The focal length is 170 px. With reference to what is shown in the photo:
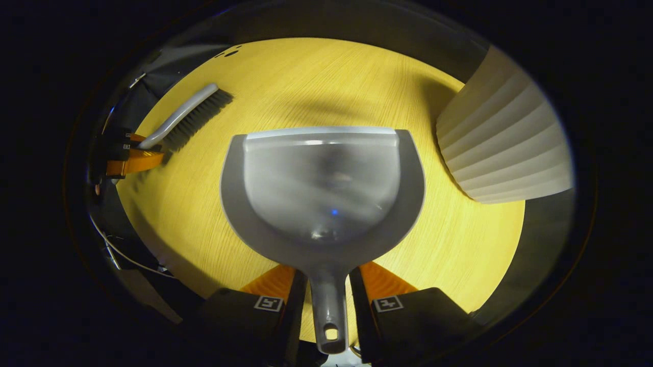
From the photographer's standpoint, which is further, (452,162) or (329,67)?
(329,67)

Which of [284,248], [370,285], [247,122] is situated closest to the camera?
[370,285]

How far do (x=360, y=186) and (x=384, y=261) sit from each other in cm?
9.8

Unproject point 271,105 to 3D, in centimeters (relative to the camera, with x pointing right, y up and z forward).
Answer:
(-8.1, 13.7, 20.0)

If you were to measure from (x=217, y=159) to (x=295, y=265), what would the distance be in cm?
17.6

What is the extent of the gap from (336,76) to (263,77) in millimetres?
138

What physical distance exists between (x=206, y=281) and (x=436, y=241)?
302 millimetres

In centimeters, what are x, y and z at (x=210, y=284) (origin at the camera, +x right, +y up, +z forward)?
(-15.3, -14.4, 13.4)

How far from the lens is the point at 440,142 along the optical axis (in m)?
0.179

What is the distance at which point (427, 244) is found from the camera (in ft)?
0.515

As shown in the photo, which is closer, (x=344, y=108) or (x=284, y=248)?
(x=284, y=248)

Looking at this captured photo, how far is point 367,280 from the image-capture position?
0.089 m

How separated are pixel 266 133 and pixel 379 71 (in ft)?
0.883

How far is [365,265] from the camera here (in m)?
0.109

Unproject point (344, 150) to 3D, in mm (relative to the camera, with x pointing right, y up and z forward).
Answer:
(17, 44, 165)

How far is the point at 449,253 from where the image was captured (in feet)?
0.500

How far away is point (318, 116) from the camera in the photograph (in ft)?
0.641

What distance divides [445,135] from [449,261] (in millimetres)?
190

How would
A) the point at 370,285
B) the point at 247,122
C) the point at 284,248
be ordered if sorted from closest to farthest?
the point at 370,285
the point at 284,248
the point at 247,122

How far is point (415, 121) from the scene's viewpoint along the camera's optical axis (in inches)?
7.81

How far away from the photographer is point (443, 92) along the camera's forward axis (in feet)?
0.753

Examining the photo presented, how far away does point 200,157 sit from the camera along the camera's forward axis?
176mm

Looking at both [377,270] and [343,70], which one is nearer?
[377,270]
